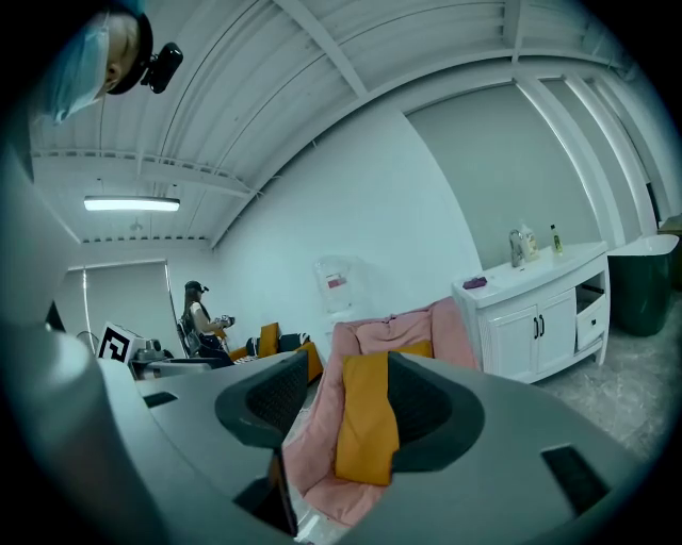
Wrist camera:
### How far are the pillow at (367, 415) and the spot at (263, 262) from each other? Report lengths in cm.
About 223.0 centimetres apart.

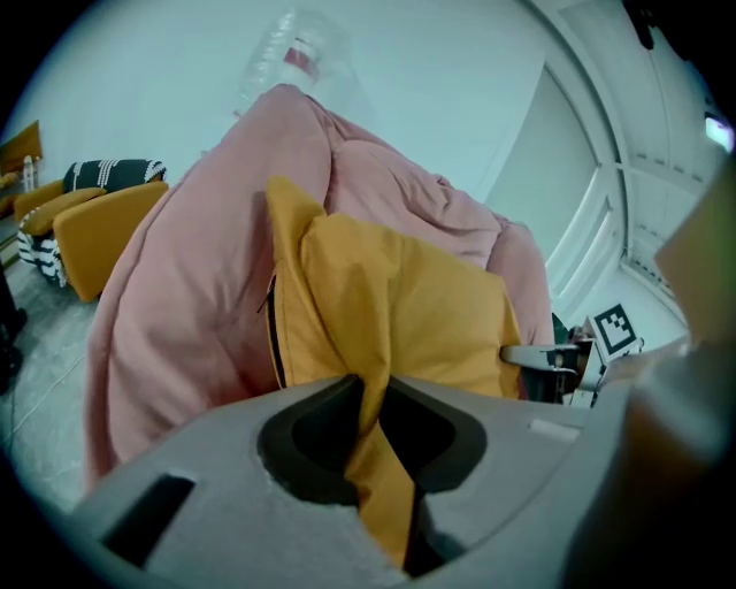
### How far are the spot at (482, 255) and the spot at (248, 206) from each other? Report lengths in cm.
About 38.8 centimetres apart.

